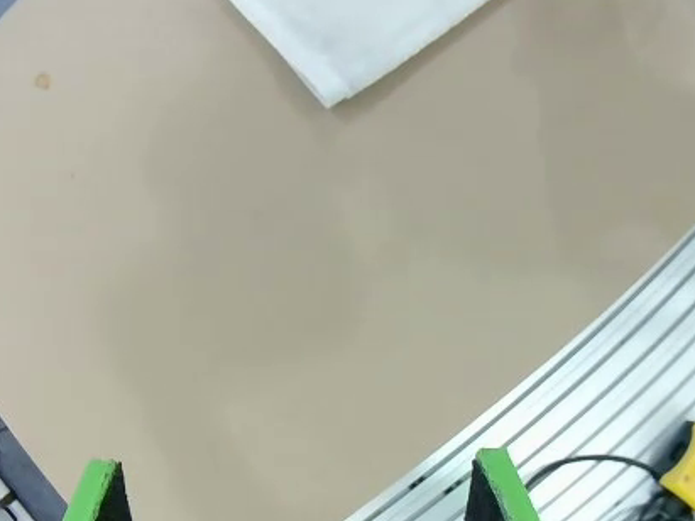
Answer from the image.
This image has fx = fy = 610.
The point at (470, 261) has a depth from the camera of 0.500 metres.
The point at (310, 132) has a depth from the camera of 0.509 metres.
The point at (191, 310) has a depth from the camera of 0.517 metres.
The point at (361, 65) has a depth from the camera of 0.506 metres.
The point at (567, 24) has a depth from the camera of 0.492 metres.
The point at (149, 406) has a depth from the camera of 0.521 metres.
